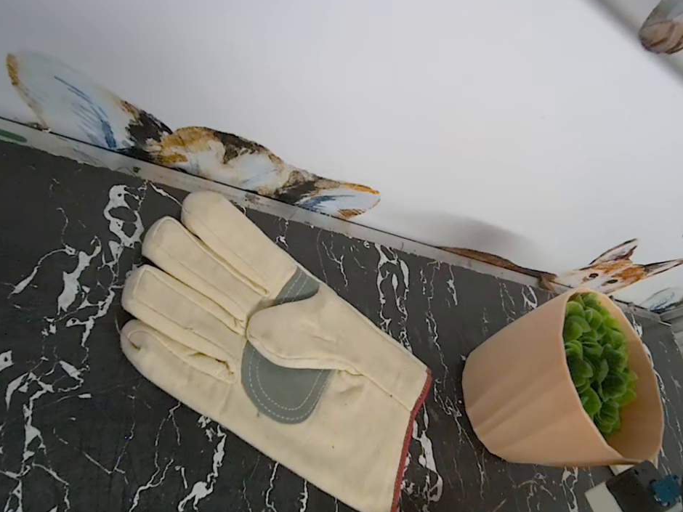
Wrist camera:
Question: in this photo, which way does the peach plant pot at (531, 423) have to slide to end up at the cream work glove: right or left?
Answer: left

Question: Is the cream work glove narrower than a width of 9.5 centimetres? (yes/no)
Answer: no

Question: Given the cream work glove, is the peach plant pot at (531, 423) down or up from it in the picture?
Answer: down

